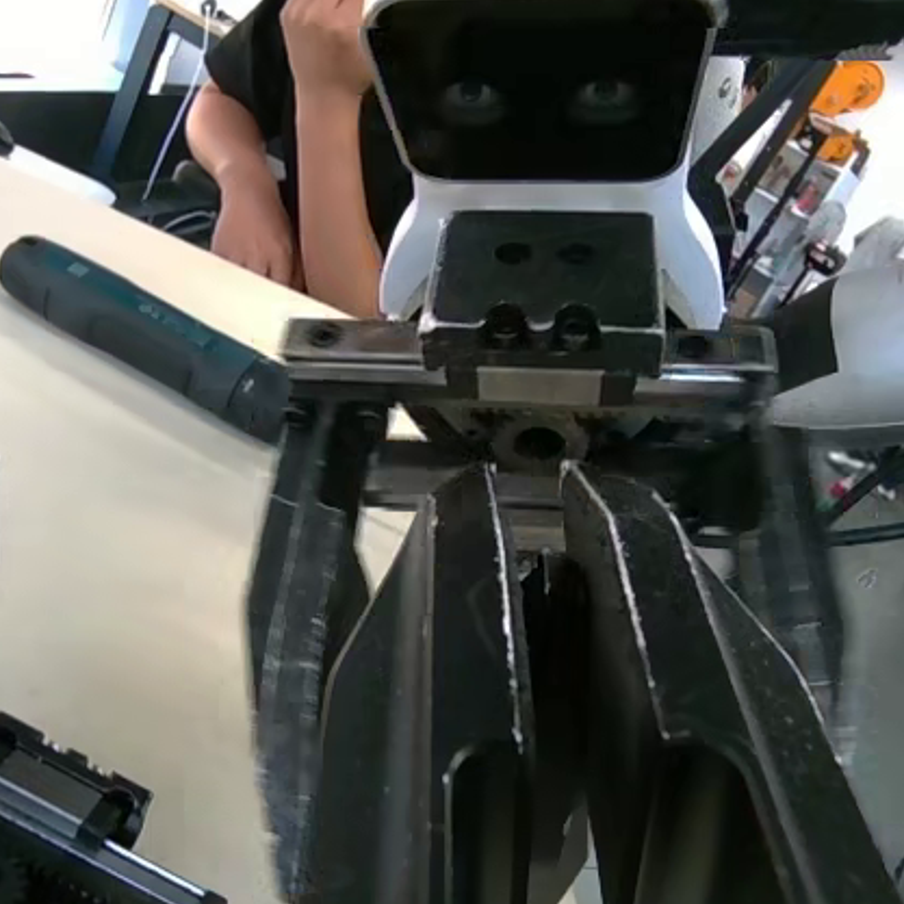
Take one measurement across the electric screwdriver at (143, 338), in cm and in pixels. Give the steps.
Physical span ≈ 3.8 cm
Opposite edges: (129, 365), (164, 300)
Span in pixels = √((164 - 129)² + (365 - 300)²) = 74 px
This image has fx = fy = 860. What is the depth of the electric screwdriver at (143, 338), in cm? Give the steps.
Distance from the camera = focal length × physical span / span in pixels = 860 × 3.8 / 74 = 44.2 cm
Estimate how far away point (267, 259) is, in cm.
82.4
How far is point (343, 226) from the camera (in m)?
0.832
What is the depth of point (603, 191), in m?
0.125
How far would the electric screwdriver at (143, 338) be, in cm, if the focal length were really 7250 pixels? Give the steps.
Distance from the camera = focal length × physical span / span in pixels = 7250 × 3.8 / 74 = 372.3 cm
